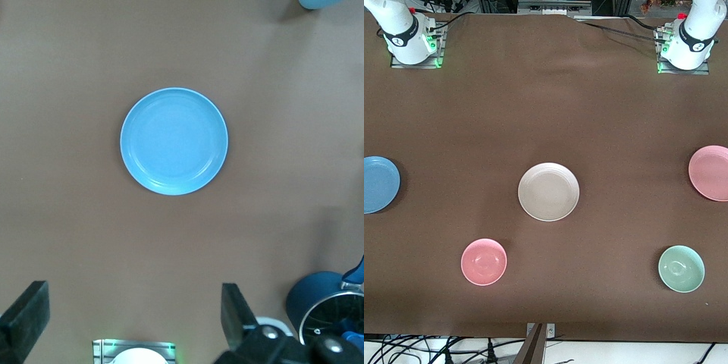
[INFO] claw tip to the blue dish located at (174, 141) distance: 42.0 cm
